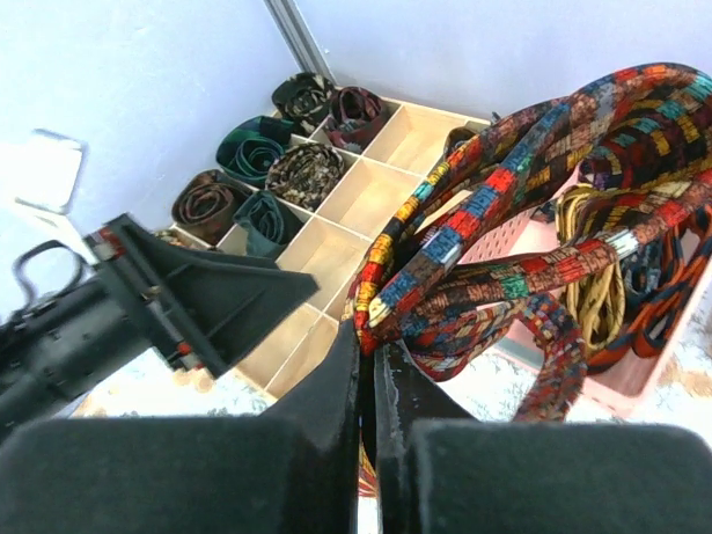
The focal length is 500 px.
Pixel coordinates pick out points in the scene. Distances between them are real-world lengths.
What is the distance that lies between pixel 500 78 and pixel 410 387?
1.953 ft

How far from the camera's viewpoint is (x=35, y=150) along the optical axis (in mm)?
270

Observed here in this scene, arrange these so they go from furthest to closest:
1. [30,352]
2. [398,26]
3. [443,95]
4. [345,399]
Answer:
[443,95]
[398,26]
[30,352]
[345,399]

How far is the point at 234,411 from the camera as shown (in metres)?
0.617

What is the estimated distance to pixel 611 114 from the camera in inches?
5.08

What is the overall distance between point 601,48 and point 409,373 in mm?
511

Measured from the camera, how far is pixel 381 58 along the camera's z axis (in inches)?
28.26

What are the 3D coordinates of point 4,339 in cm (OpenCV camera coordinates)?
(-18.6, 3.9, 26.9)

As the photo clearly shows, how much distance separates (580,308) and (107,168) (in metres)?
0.607

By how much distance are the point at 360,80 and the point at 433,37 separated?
19.8cm

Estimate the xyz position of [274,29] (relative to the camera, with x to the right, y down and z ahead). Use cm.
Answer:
(-12.4, -36.5, 77.4)

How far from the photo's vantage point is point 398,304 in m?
0.115

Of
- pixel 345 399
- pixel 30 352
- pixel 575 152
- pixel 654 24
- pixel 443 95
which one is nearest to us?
pixel 345 399

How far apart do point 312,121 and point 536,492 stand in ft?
2.588

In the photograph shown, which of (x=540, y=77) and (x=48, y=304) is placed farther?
(x=540, y=77)

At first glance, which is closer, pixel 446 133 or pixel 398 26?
pixel 398 26

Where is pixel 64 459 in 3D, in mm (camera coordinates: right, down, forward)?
(-19, 12, 33)

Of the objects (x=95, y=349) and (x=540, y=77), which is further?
(x=540, y=77)

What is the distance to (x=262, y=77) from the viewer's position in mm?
792

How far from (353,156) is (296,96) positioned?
0.602 ft

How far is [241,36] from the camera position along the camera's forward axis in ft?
2.424

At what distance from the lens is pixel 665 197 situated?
0.434 ft

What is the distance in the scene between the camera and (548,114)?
0.123 metres
